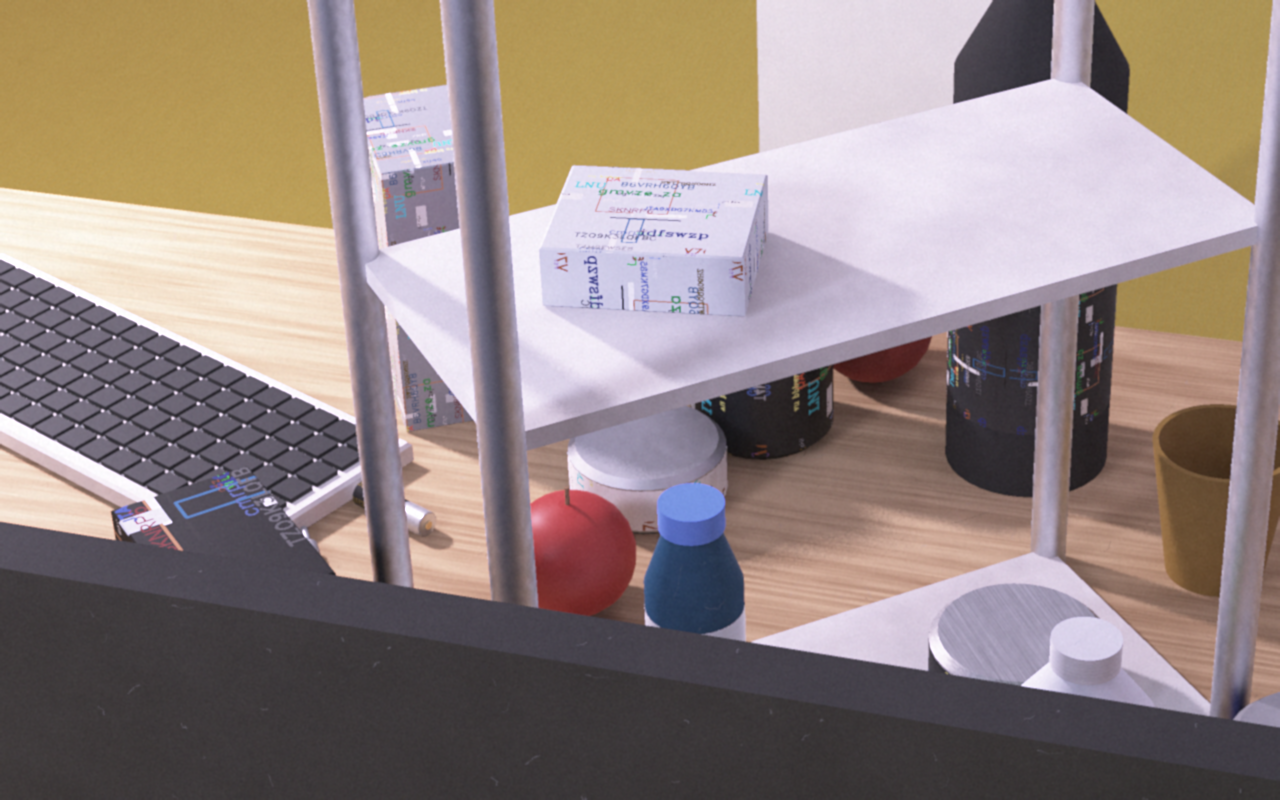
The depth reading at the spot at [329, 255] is 1.74 meters.
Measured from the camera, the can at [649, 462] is 1.47 meters away.
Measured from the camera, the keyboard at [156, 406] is 1.57 meters away.
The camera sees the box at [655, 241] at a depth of 1.11 meters.
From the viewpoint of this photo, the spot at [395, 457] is 1.22 meters away.
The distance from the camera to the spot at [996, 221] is 1.17 meters.
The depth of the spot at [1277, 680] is 1.35 meters.
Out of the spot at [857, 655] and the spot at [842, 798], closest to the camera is the spot at [842, 798].
